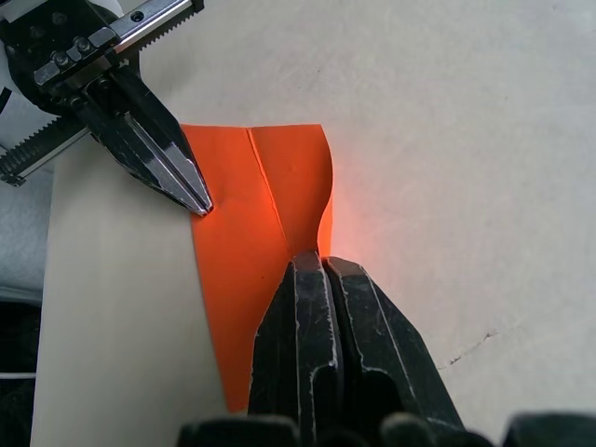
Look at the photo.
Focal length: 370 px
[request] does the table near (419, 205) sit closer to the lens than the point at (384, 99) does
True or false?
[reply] true
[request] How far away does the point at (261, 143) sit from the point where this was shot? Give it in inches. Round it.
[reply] roughly 6 in
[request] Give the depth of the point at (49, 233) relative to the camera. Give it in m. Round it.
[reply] roughly 0.19 m
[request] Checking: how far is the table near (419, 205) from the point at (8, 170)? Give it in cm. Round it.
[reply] roughly 17 cm
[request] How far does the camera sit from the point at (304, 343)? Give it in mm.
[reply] roughly 60 mm
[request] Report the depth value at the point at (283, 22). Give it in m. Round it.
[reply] roughly 0.19 m
